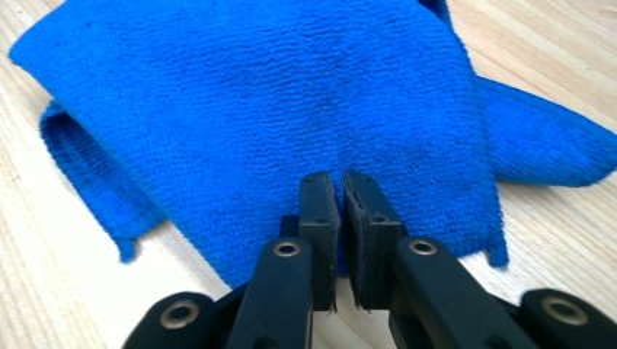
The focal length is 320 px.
**Question:** Using depth, how far is the point at x=422, y=162 from the blue cloth @ x=277, y=109? No need to be exact.
**Answer:** About 48 mm, straight-line.

**Question:** How far is the point at x=434, y=103 from the point at x=195, y=249? No need to be exact.
**Answer:** My estimate is 94 mm.

**Question:** In this picture, how far from the camera is the point at x=422, y=162? No need to be exact.
**Answer:** Maybe 100 mm.

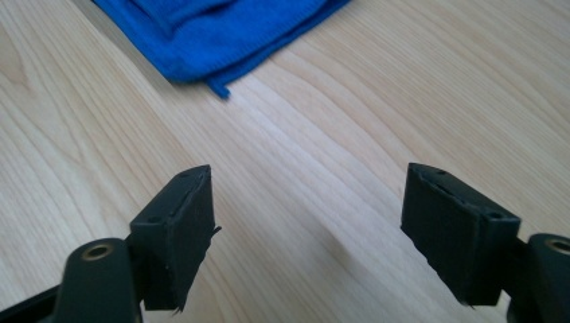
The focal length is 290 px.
**Question:** Using depth, how far is the point at x=324, y=226 from the cloth @ x=222, y=30? No need to be exact.
**Answer:** About 116 mm, straight-line.

**Question:** How far is the point at x=170, y=242 from the point at x=59, y=237? No need to be exact.
**Answer:** My estimate is 77 mm.

**Question:** In this picture, how far from the camera is the cloth @ x=222, y=30? No need to be exact.
**Answer:** Maybe 158 mm.

